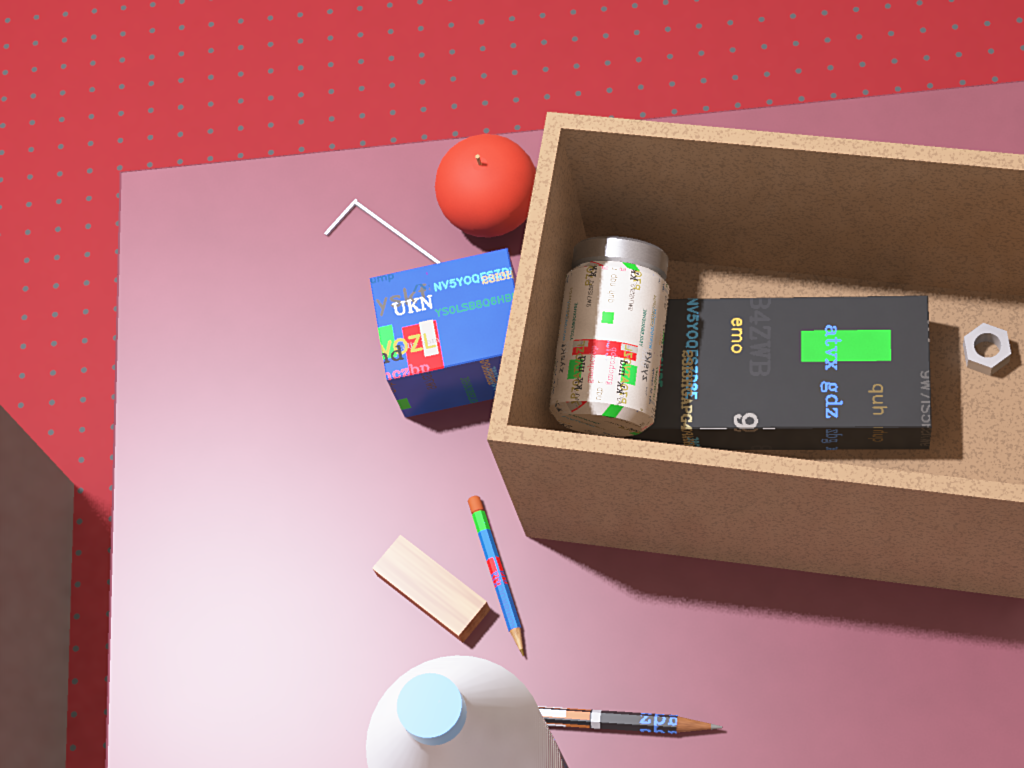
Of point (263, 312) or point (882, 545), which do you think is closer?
point (882, 545)

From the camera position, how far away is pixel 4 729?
6.110 feet

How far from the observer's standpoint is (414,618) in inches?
54.48

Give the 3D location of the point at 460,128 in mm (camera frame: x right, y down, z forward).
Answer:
(-49, -244, 2195)

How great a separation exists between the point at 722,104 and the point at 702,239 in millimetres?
783

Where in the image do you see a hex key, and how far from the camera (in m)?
(382, 223), 1.482 m

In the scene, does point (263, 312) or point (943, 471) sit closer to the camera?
point (943, 471)

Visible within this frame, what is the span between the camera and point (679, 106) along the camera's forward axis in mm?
2173

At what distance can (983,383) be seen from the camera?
138.9cm

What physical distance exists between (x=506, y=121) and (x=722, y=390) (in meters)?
0.872

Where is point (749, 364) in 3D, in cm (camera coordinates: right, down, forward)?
(14.2, -1.2, 137.1)

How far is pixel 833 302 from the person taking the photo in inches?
54.29

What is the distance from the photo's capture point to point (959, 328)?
1404 millimetres

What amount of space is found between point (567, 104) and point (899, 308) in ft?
2.838

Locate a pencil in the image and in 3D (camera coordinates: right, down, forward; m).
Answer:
(622,720), at (0.064, 0.195, 1.334)

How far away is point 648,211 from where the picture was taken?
1.385 m

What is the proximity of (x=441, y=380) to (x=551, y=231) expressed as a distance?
13.3 centimetres

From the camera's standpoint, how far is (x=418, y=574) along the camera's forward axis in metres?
1.376

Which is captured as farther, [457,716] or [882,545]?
[882,545]
